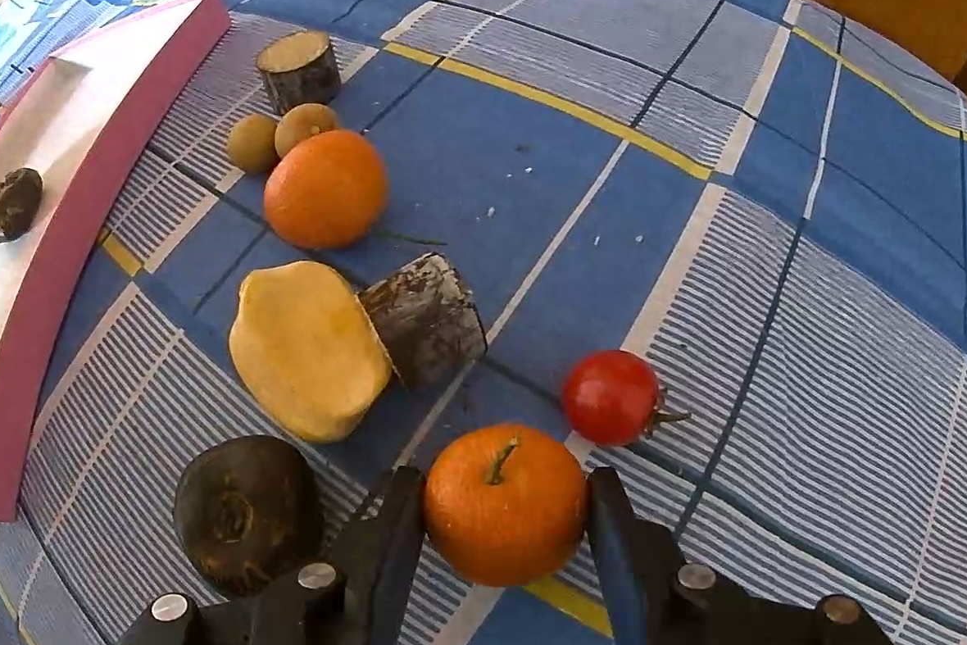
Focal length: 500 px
Give me the depth of the small orange near (326, 193). [cm] Don't use digits. -> Fourteen centimetres.
Guess how far the red tomato is from the lens. [cm] Don't use digits. -> Twelve centimetres.
i wonder if the red tomato is wider than 1 centimetre
True or false? -> True.
